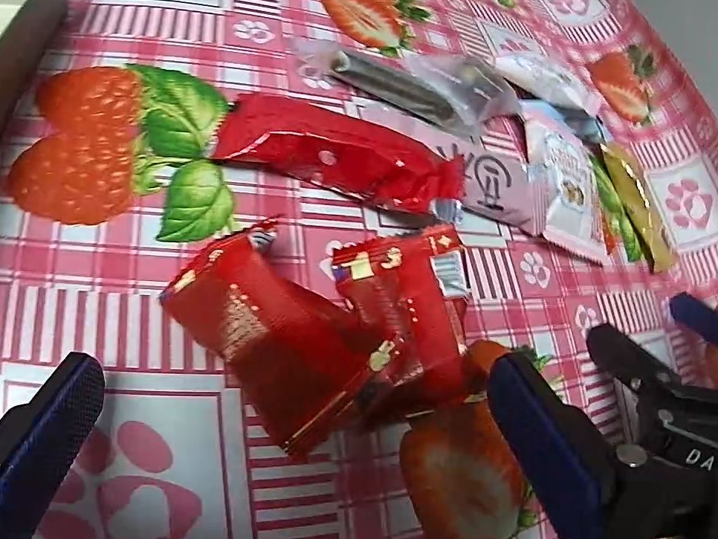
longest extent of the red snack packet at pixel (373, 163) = 9.3 cm
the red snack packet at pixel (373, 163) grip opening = 2.8 cm
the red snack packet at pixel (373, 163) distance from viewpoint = 15.8 cm
